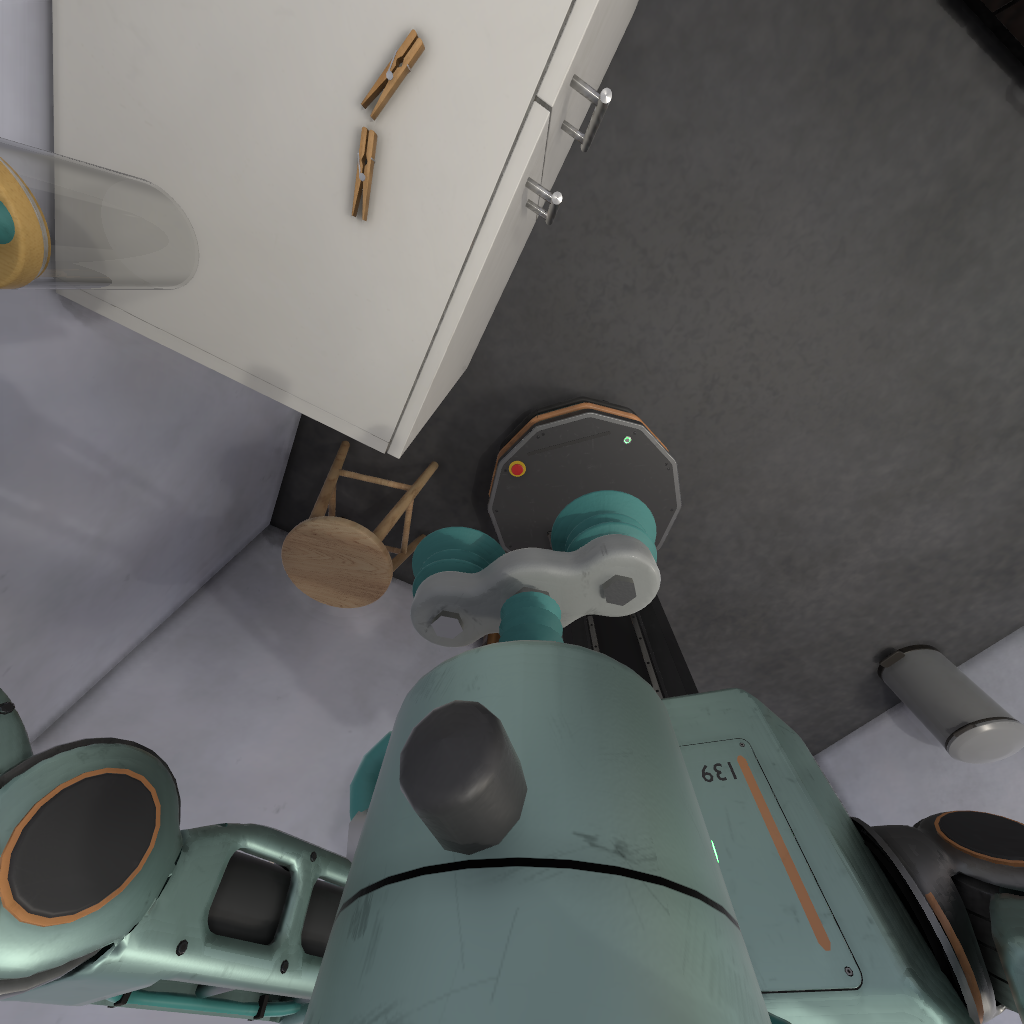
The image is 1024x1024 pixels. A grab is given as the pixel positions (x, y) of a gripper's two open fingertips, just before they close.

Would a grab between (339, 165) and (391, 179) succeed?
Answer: Yes

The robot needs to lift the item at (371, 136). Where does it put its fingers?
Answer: [[345, 168], [383, 183]]

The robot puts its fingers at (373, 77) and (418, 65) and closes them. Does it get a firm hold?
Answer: No

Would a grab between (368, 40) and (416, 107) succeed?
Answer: Yes

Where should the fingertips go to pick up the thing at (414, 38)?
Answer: [[375, 53], [408, 98]]

